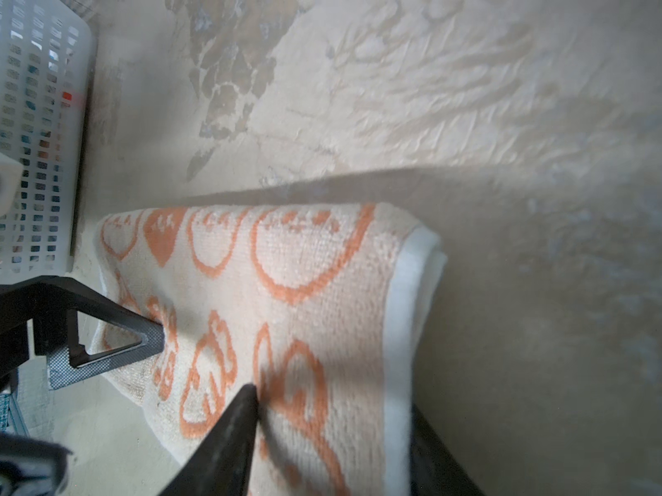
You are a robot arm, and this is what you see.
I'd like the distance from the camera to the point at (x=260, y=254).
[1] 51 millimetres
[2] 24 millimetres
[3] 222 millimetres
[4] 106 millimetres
[4] 106 millimetres
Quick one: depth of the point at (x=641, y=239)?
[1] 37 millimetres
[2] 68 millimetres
[2] 68 millimetres
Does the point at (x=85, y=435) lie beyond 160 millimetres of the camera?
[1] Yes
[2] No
[1] Yes
